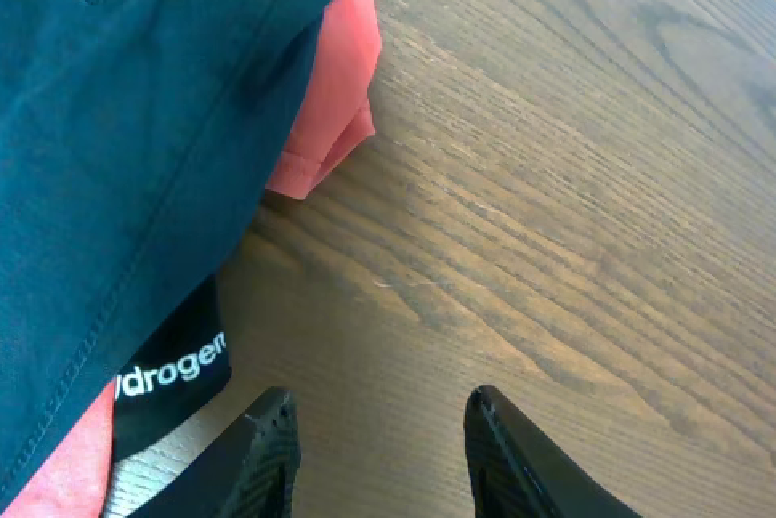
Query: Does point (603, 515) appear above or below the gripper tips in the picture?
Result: below
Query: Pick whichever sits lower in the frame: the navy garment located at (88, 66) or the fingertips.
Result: the fingertips
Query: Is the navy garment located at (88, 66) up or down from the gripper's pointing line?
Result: up
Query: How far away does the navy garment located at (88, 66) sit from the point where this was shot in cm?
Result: 17.2 cm
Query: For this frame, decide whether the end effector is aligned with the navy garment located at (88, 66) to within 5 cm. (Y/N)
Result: N
